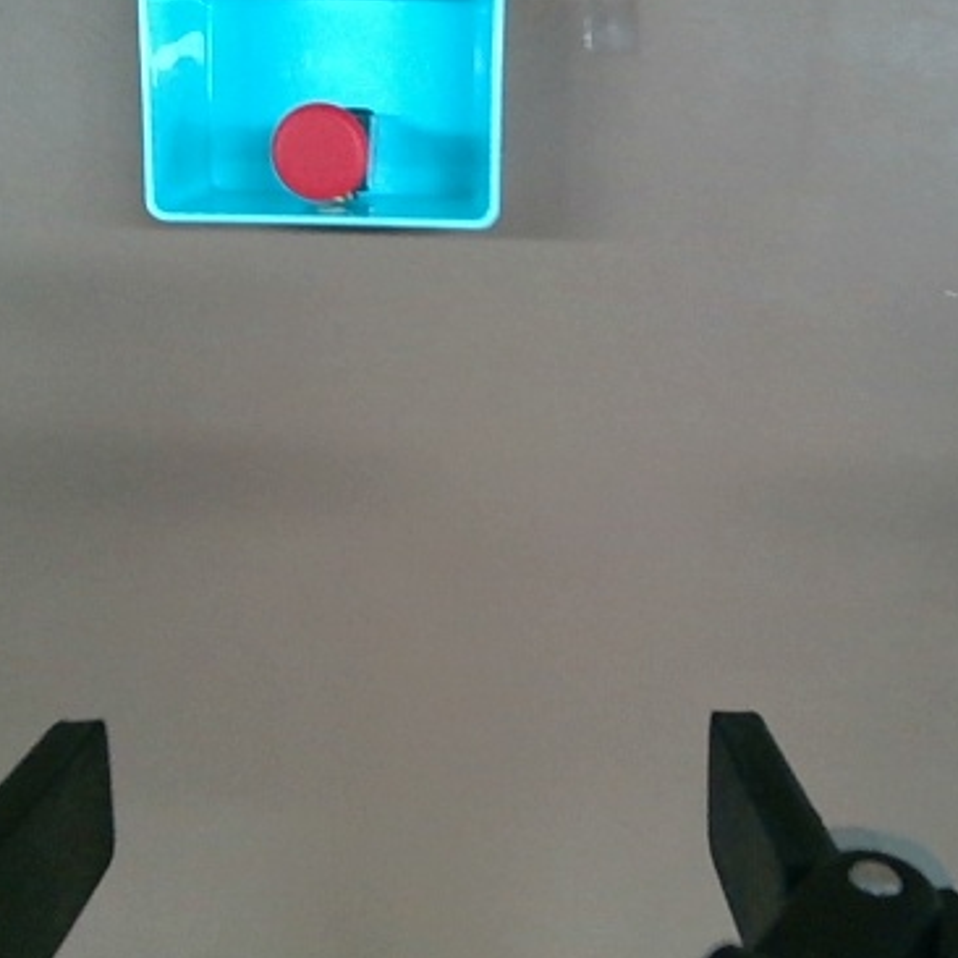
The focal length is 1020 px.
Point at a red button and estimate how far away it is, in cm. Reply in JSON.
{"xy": [323, 147], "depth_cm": 41.0}
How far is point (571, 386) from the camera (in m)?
0.508
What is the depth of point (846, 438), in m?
0.514
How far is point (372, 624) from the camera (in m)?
0.535
